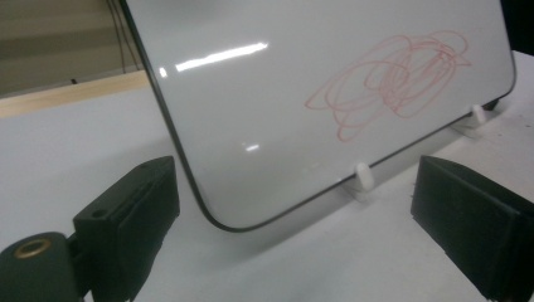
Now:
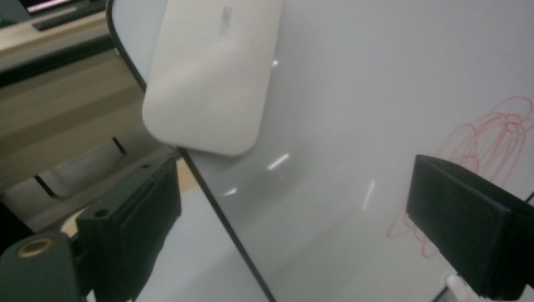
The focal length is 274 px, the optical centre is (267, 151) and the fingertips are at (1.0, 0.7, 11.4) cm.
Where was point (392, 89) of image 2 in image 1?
out of view
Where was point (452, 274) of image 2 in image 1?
[363, 163]
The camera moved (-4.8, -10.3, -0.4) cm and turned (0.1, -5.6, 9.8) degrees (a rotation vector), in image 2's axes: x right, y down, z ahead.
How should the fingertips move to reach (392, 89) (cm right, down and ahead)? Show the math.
In image 1: out of view, so can't triangulate
Depth by eye ≈ 22.1 cm
Right of the camera = (x − centre x) × depth ÷ focal length = (392 − 267) × 22.1 ÷ 274 = 10.1 cm
Down from the camera = (y − centre y) × depth ÷ focal length = (89 − 151) × 22.1 ÷ 274 = -5.0 cm
From the fingertips = (right, down, depth) − fingertips = (10.1, -5.0, 22.1) − (1.0, 0.7, 11.4) = (9.1, -5.7, 10.7) cm
Would closing now pinch that exact spot? no
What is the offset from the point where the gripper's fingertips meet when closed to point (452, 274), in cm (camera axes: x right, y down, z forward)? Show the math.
In image 1: (363, 163)
Lens distortion: small
With the camera's turn undone = (363, 163) rotated by (-0.1, 5.6, -9.8) degrees = (395, 144)
Parallax in y = 144 − 274 = -130 px
Pixels from centre = 144 − 151 = -7 px
Depth = (focal length × move down − pixels from centre × move ahead) ÷ parallax = (274 × (-10.3) − (-7) × (-0.4)) ÷ (-130) = (-2822.2 − 2.8) ÷ (-130) = -2825 ÷ (-130) = 21.7 cm
Right of the camera ≈ 14.9 cm
Down from the camera ≈ 9.9 cm
From the fingertips = (right, down, depth) − fingertips = (14.9, 9.9, 21.7) − (1.0, 0.7, 11.4) = (13.9, 9.2, 10.3) cm
Would closing now pinch that exact spot? no
